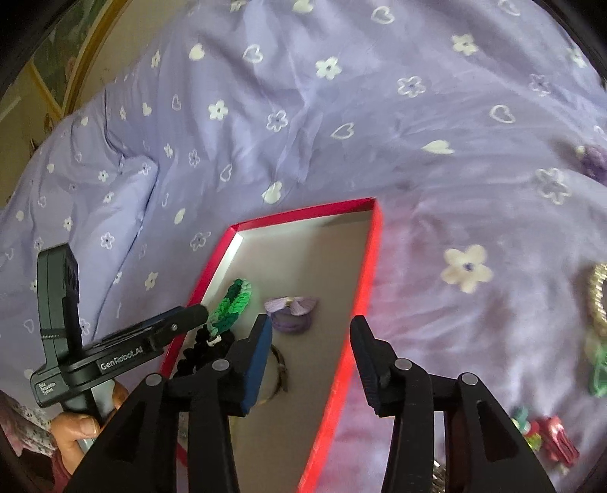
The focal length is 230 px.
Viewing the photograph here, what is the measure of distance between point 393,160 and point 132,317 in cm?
49.9

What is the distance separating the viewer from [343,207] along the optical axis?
224 mm

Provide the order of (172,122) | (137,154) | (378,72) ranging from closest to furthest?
(378,72) < (172,122) < (137,154)

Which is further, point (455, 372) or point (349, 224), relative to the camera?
point (349, 224)

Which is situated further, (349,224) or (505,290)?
(349,224)

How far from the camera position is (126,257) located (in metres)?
0.52

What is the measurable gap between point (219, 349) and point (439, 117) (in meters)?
0.39

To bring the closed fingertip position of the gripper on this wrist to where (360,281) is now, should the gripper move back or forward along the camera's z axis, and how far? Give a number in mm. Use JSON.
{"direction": "forward", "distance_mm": 28}

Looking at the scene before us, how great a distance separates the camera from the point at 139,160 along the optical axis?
1.789 feet

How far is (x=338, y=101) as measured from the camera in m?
0.32

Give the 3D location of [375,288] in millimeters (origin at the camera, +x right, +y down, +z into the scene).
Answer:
(54, 22, 182)

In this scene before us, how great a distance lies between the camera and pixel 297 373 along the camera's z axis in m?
0.17

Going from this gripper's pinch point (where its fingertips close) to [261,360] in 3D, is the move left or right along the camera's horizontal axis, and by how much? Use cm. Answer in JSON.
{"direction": "left", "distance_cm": 2.1}

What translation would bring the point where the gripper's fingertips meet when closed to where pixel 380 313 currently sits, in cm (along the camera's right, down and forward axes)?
(5.4, 0.4, 3.9)

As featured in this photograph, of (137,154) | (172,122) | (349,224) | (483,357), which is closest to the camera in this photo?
(483,357)

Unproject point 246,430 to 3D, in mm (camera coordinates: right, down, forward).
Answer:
(-53, 144, 154)

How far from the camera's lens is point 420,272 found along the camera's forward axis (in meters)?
0.17

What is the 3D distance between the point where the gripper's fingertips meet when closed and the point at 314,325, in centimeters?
6.2

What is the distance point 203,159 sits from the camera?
0.46 metres

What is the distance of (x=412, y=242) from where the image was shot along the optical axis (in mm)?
188

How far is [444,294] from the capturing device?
5.95 inches

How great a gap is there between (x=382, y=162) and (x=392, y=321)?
0.18 meters

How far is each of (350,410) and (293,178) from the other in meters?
0.30

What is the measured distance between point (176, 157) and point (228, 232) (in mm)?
377

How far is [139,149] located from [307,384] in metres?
0.80

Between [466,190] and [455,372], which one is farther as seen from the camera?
[466,190]

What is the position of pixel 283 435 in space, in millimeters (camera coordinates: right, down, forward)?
(-19, 133, 140)
